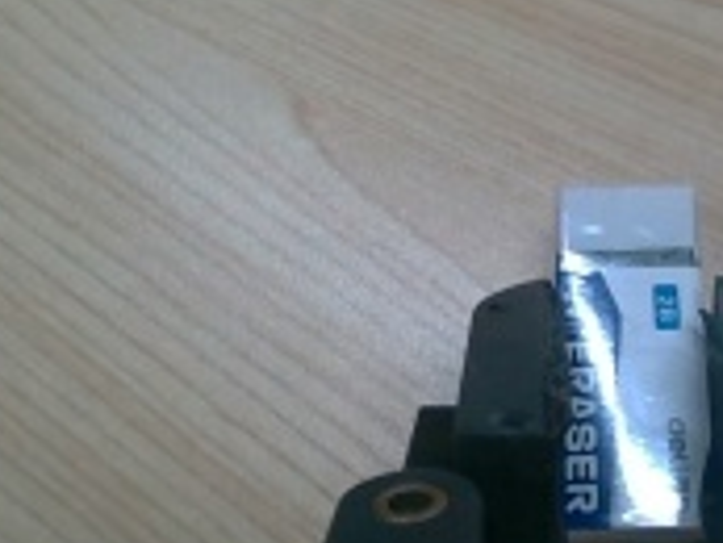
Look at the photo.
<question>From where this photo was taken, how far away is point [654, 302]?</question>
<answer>approximately 9.0 centimetres</answer>
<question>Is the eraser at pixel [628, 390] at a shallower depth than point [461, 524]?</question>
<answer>no</answer>
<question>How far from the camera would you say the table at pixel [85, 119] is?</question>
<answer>approximately 14.9 centimetres</answer>
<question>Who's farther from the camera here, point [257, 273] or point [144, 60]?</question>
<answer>point [144, 60]</answer>
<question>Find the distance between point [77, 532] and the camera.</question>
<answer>approximately 12.0 centimetres</answer>
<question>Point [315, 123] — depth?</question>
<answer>approximately 13.9 centimetres</answer>
